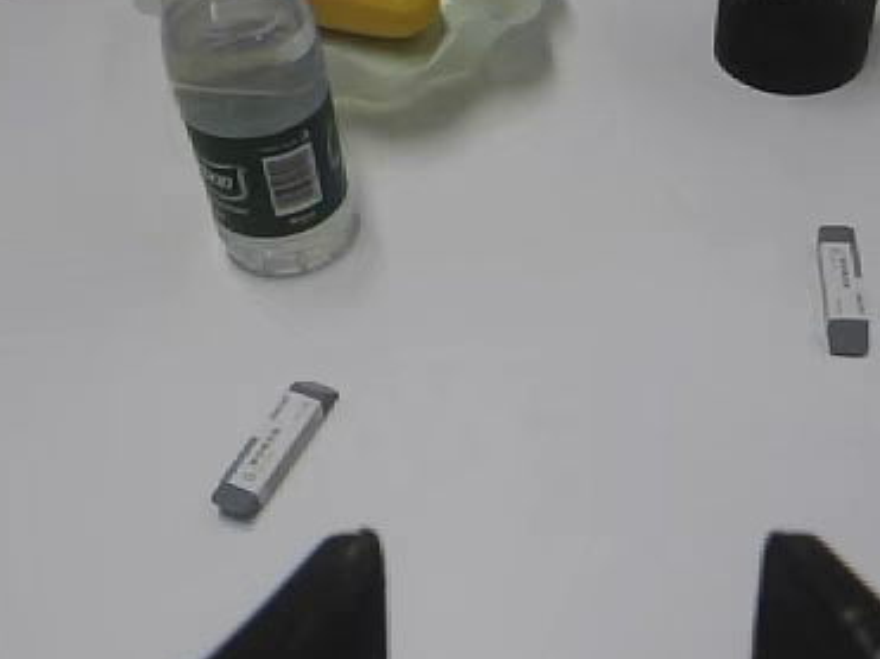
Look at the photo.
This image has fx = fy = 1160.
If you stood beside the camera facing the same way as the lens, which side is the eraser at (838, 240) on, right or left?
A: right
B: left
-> A
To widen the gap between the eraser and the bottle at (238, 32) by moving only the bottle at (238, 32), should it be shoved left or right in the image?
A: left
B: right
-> A
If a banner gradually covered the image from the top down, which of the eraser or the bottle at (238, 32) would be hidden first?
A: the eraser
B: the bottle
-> B
